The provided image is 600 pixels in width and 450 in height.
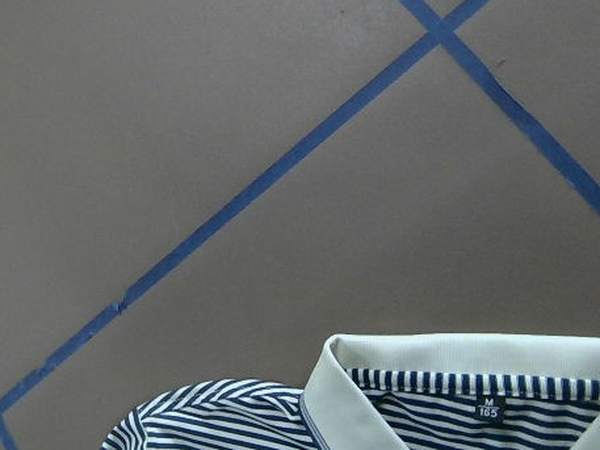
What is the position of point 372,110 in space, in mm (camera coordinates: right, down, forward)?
(43, -68, 364)

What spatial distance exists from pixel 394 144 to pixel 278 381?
15.6 cm

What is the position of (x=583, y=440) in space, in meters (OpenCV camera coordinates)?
(0.139, 0.106, 0.306)

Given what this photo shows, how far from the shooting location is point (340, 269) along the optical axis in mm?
359

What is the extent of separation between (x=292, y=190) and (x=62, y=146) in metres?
0.179

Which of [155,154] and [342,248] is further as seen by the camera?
[155,154]

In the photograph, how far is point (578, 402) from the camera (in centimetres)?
30.6

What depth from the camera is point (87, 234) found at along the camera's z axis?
1.357 feet

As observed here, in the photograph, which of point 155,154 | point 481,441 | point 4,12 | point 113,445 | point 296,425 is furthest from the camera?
point 4,12

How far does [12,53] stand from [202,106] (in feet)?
0.575

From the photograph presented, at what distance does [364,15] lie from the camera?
1.223ft

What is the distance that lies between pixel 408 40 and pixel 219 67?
123 mm

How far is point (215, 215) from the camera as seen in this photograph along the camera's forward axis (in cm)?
38.6

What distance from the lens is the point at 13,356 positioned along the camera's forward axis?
41.9 centimetres

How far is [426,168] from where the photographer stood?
350 millimetres

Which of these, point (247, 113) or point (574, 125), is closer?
point (574, 125)

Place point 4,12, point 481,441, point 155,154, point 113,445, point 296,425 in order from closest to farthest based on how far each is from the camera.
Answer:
point 481,441 → point 296,425 → point 113,445 → point 155,154 → point 4,12

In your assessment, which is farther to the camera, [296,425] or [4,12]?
[4,12]

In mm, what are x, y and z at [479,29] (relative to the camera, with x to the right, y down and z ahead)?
(102, -111, 350)

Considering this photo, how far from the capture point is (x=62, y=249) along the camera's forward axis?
1.371 feet

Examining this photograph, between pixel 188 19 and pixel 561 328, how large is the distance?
301 mm

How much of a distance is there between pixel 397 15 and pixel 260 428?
259 millimetres

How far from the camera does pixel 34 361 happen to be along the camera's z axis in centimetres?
41.3
